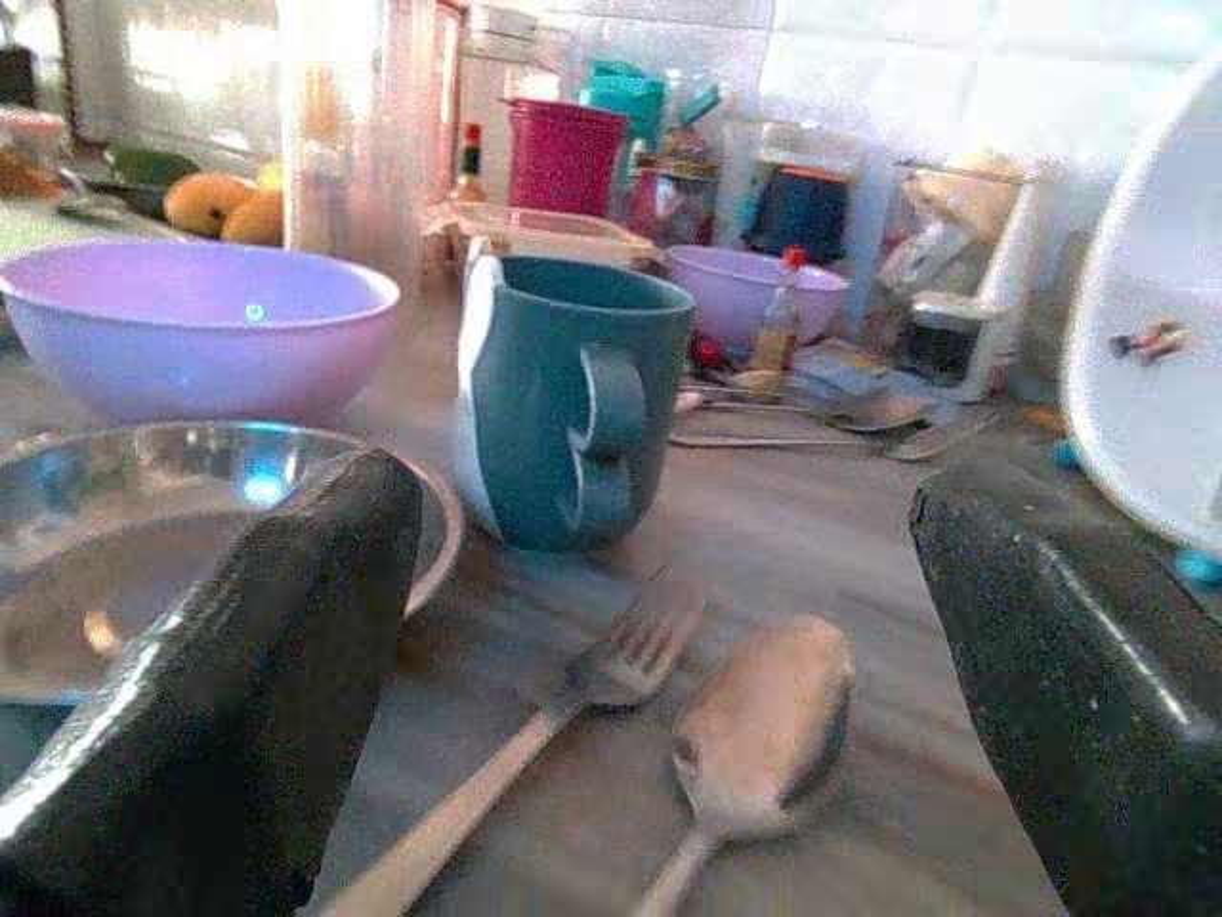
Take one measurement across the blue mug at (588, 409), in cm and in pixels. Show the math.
Physical size ≈ 6.8 cm
Edges: (458, 393), (670, 420)
Size in the image = sqrt((670 - 458)^2 + (420 - 393)^2) = 214 px
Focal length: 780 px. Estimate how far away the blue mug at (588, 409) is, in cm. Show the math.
Depth = focal length * physical size / size in the image = 780 * 6.8 / 214 = 24.8 cm
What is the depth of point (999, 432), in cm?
47.3
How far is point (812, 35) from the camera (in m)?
0.719
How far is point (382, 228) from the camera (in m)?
0.468
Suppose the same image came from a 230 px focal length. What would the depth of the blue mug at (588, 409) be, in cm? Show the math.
Depth = focal length * physical size / size in the image = 230 * 6.8 / 214 = 7.3 cm
